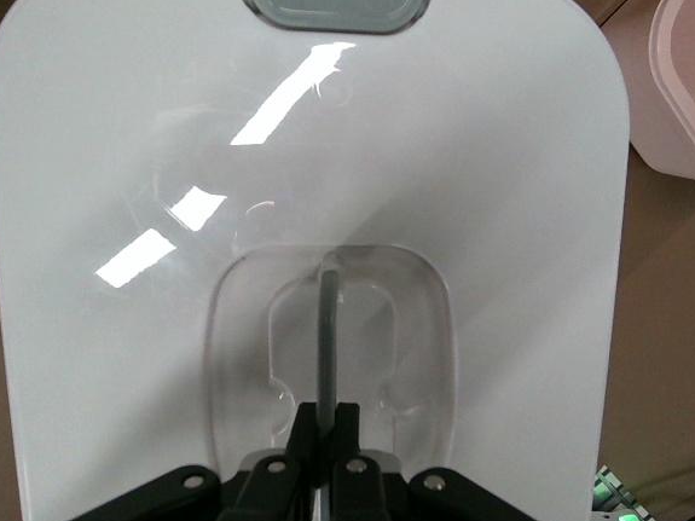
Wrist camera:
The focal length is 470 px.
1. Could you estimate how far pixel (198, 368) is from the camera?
~7.1 in
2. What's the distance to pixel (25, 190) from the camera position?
~6.1 in
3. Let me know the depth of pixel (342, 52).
~6.4 in
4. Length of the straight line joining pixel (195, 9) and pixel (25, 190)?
~3.2 in
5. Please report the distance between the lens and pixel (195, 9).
~6.1 in
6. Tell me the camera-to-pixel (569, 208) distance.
~7.0 in
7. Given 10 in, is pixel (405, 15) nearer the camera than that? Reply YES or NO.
YES
